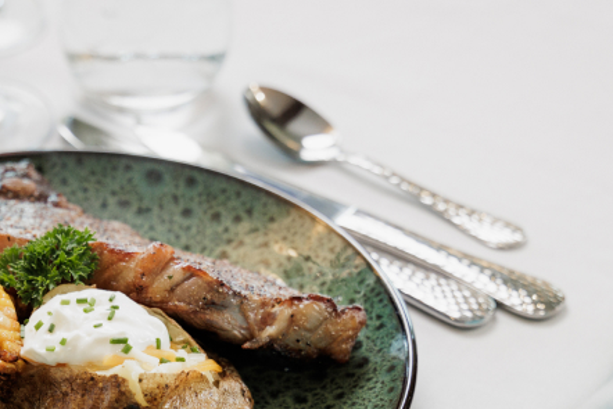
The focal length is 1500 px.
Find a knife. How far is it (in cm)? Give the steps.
Location: (361, 225)
Endpoints: (74, 117), (560, 304)
Size in pixels = √((560 - 74)² + (304 - 117)²) = 521 px
True size ≈ 22.6 cm
Distance from the camera = focal length × true size / size in pixels = 1500 × 22.6 / 521 = 65.1 cm
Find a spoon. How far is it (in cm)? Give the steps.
Location: (327, 147)
Endpoints: (244, 97), (522, 244)
Size in pixels = √((522 - 244)² + (244 - 97)²) = 314 px
True size ≈ 15.0 cm
Distance from the camera = focal length × true size / size in pixels = 1500 × 15.0 / 314 = 71.7 cm
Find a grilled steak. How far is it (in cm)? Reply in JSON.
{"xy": [144, 265], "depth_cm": 57.9}
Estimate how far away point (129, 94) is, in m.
0.74
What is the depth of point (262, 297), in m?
0.58
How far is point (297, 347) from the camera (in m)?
0.58
